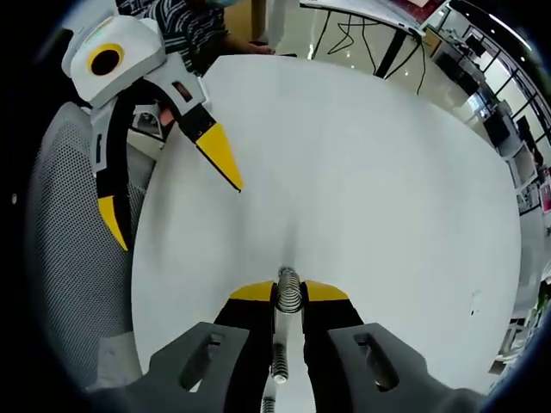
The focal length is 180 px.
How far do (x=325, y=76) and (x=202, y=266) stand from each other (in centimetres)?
35.7

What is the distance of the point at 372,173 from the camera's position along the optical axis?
21.5 centimetres

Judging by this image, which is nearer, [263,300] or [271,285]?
[263,300]

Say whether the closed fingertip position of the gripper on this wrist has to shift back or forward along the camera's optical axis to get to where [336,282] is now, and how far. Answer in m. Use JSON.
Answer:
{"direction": "forward", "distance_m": 0.049}

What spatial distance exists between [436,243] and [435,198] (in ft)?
0.232

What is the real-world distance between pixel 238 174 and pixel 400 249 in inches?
8.08

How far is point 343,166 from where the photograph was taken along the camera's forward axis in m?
0.215

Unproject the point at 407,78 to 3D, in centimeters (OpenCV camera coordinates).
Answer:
(164.2, -163.3, 152.2)

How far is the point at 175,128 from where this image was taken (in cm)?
22.3

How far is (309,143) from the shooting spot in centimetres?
22.2

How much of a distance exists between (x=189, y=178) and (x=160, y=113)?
0.096m

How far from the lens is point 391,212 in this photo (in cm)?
20.1

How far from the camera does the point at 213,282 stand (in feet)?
0.553

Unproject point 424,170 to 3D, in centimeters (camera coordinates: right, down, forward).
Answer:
(22.7, -5.2, 22.4)

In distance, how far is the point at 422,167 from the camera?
0.740 feet

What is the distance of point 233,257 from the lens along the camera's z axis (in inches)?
7.00

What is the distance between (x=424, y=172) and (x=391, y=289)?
0.613 ft

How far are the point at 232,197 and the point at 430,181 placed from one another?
0.967ft

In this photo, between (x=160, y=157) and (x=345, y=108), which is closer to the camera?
(x=160, y=157)

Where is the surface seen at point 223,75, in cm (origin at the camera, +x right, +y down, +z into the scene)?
(-10.8, -23.6, 26.1)

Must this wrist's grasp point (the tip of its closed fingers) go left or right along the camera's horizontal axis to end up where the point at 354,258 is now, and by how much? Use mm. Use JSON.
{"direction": "right", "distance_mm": 75}

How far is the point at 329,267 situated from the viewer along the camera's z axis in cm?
17.9

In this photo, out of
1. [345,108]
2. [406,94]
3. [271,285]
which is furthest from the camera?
[406,94]

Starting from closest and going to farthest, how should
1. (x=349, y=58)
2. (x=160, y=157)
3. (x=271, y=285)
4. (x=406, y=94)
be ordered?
(x=271, y=285) → (x=160, y=157) → (x=406, y=94) → (x=349, y=58)

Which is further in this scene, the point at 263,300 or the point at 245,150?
the point at 245,150

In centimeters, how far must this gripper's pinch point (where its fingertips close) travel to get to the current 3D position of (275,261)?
5.4

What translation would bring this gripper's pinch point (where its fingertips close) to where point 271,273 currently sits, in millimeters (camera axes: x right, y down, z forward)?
(-15, 9, 50)
